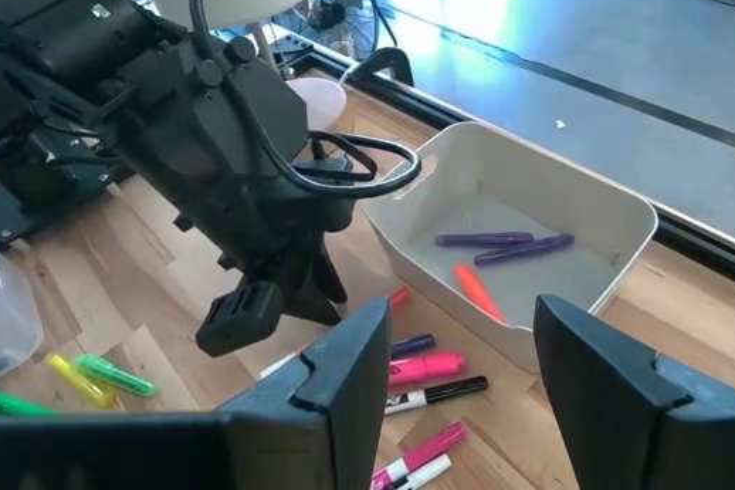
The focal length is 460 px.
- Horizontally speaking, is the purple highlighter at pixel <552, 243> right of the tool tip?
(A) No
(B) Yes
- B
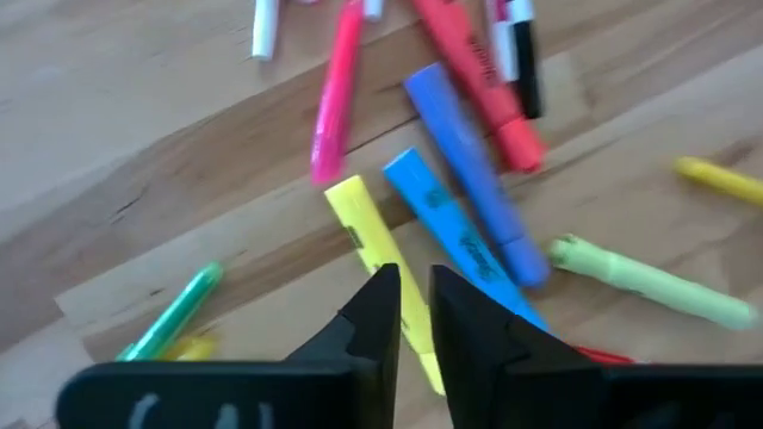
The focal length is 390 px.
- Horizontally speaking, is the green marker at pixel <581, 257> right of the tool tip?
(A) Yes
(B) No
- A
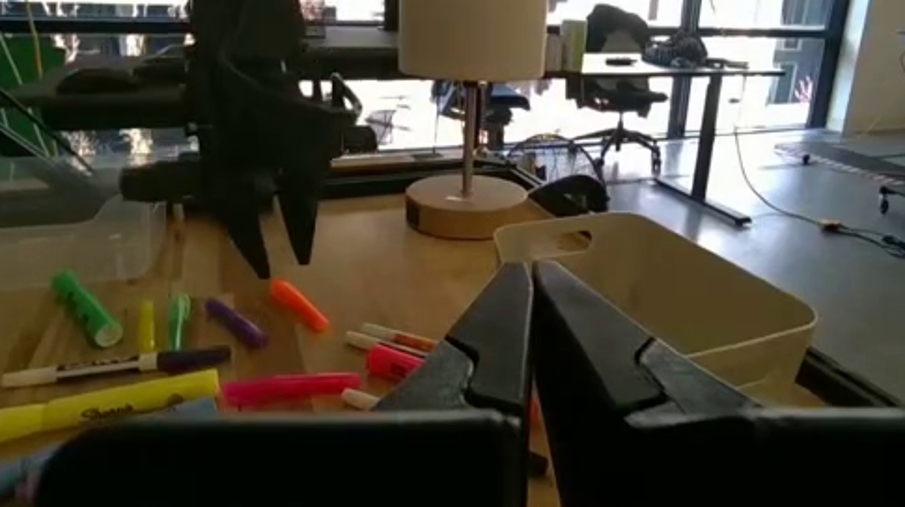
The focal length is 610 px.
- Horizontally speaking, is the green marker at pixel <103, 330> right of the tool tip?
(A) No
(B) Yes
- A
